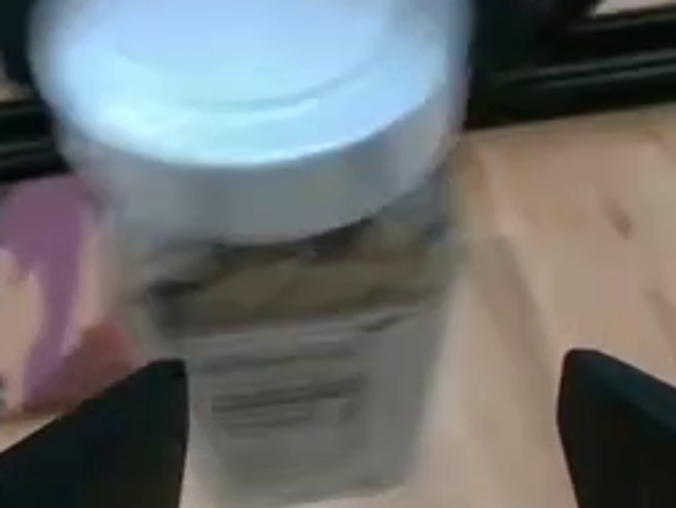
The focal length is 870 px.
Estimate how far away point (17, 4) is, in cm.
8.6
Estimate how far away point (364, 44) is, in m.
0.080
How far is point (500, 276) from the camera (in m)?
0.372
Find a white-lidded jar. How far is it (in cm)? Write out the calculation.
Pixel: (252, 20)
Opposite edges: (115, 246), (459, 121)
Apparent span = sqrt((459 - 115)^2 + (246 - 121)^2) = 366 px
Actual span: about 3.6 cm
Distance = focal length * actual span / apparent span = 870 * 3.6 / 366 = 8.6 cm
